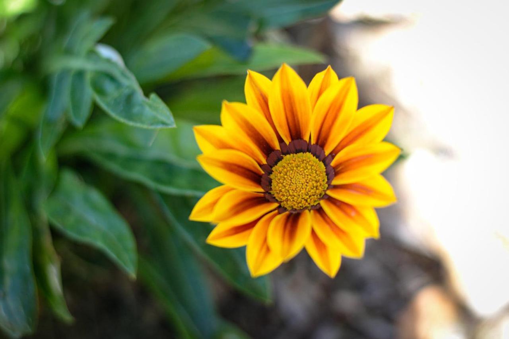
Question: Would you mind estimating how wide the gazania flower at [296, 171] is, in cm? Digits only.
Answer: 7.2

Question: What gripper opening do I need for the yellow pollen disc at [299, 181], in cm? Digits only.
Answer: 2.1

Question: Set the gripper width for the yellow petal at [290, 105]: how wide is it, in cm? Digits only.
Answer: 1.4

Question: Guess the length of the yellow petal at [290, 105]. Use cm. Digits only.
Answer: 2.8

